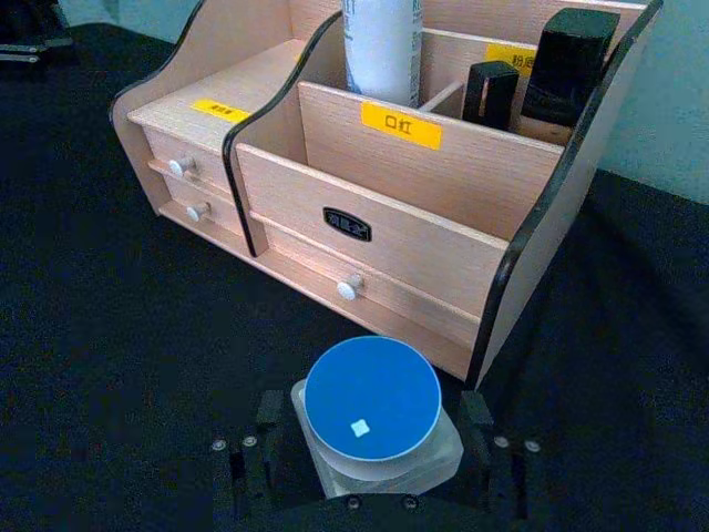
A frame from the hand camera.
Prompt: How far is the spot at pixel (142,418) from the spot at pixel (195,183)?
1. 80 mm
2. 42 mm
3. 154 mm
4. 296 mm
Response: 3

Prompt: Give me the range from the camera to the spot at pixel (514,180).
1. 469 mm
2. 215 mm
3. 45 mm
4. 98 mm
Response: 2

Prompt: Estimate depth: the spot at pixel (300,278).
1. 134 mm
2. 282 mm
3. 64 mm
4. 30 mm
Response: 2

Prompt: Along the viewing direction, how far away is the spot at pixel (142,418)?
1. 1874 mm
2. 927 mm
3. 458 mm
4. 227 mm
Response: 4

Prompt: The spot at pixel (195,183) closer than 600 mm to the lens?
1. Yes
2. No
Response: 1

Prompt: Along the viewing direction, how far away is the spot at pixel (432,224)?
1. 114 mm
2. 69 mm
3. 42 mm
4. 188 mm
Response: 4

